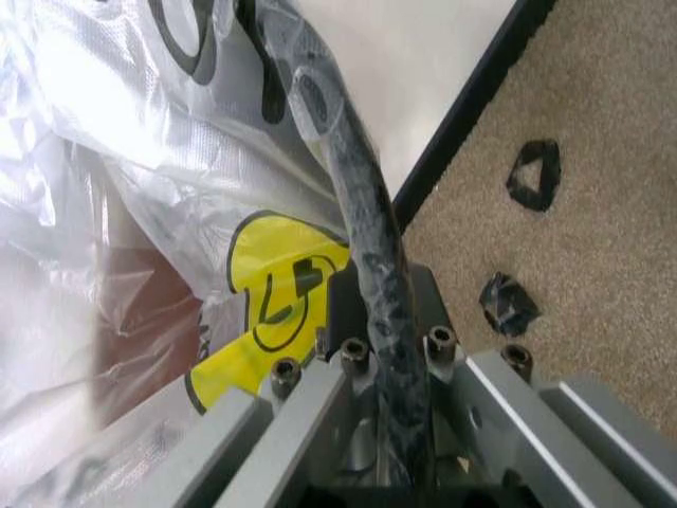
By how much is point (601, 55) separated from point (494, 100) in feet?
0.386

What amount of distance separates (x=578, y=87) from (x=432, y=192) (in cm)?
20.0

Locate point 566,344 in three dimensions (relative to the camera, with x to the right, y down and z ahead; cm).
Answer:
(24.3, 6.8, 35.8)

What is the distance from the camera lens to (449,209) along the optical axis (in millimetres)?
495

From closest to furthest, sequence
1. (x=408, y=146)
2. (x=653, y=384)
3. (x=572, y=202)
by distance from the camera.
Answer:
(x=653, y=384) < (x=572, y=202) < (x=408, y=146)

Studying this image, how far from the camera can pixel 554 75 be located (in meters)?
0.405

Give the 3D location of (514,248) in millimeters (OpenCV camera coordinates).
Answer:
(217, -9, 415)

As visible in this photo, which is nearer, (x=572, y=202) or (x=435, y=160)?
(x=572, y=202)

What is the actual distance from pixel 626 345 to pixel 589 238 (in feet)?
0.279

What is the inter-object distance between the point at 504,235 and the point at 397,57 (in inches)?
8.24

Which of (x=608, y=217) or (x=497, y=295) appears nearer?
(x=608, y=217)

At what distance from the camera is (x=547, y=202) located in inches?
15.44

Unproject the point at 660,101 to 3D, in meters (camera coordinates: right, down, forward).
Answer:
(0.311, -0.113, 0.326)

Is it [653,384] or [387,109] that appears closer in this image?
[653,384]

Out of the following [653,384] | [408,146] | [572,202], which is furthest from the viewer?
[408,146]

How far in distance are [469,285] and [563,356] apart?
0.126 m

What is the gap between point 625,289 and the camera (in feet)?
1.070

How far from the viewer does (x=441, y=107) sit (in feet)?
1.481

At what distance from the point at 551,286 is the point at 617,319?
0.063m

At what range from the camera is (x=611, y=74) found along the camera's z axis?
359 mm

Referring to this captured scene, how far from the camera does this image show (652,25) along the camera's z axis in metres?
0.338

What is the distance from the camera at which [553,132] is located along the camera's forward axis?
1.303 feet

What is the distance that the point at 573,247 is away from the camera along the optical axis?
0.365 m
